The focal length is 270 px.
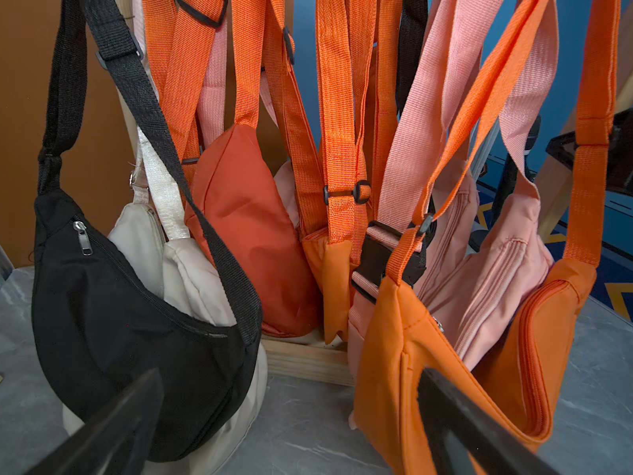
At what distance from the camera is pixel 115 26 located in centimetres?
18.3

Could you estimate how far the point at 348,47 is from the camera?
8.32 inches

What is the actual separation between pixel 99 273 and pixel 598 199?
481mm

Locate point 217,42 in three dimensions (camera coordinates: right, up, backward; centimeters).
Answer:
(-10.4, 19.0, -26.5)

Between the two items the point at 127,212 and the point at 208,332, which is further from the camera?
the point at 127,212

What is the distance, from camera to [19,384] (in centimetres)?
32.3

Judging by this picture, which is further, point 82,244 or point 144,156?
point 144,156

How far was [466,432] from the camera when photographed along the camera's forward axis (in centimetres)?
7.7

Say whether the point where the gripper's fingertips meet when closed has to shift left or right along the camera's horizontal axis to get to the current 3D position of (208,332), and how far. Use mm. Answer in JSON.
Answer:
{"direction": "left", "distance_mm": 97}

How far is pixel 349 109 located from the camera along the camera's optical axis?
0.719 feet

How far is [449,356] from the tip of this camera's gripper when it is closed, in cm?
14.0

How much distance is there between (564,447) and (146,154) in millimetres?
611

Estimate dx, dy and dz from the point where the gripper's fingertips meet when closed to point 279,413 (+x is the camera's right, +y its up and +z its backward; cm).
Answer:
(-4.2, -16.5, -25.1)

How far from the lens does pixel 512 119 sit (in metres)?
0.225

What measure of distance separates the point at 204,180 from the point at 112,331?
0.541 feet

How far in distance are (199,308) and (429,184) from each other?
23.1 cm

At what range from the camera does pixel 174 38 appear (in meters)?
0.250

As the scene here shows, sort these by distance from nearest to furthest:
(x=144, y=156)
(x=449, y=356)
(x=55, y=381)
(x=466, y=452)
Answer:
(x=466, y=452) → (x=449, y=356) → (x=55, y=381) → (x=144, y=156)

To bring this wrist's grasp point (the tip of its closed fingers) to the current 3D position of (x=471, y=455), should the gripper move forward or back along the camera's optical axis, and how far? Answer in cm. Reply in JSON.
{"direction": "back", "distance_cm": 2.0}

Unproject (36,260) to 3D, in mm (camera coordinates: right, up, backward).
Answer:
(-267, -20, -228)

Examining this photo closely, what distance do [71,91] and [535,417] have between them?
0.455 meters

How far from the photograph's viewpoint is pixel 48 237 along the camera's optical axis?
0.232 metres

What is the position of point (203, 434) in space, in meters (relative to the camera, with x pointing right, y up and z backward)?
(-0.104, -0.167, -0.235)

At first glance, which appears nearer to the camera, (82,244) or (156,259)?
(82,244)

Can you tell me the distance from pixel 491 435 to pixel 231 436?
0.818ft

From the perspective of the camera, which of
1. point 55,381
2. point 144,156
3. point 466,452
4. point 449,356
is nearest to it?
point 466,452

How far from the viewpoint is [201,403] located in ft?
0.751
